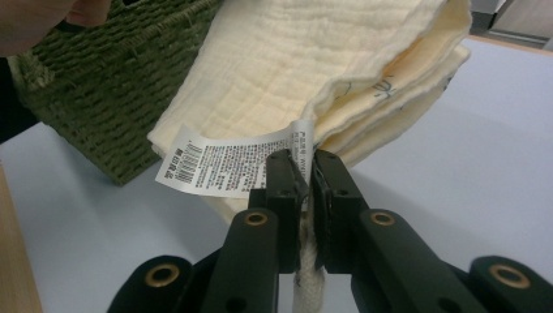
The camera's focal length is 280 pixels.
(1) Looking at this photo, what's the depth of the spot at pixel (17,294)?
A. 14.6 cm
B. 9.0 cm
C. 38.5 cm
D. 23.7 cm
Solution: D.
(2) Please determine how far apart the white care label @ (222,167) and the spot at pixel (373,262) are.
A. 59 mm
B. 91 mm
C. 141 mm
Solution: B.
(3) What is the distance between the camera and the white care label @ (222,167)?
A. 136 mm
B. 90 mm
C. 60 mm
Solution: A.
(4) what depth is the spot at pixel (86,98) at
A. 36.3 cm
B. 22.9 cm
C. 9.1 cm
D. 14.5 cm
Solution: B.
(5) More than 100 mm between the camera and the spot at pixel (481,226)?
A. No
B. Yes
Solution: B.
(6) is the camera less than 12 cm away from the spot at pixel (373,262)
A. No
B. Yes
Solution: B.
